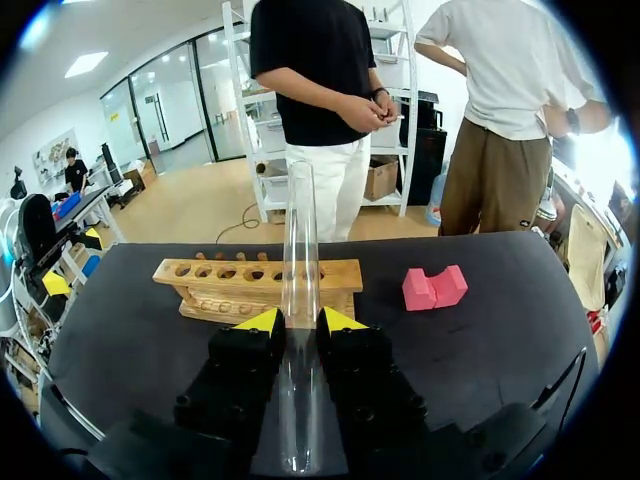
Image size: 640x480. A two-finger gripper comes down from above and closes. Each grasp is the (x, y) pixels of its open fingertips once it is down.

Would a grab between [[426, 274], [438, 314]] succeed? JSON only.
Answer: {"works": true}

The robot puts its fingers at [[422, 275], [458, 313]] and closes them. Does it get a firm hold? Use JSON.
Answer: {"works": true}

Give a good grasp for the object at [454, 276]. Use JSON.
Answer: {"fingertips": [[430, 273], [438, 315]]}

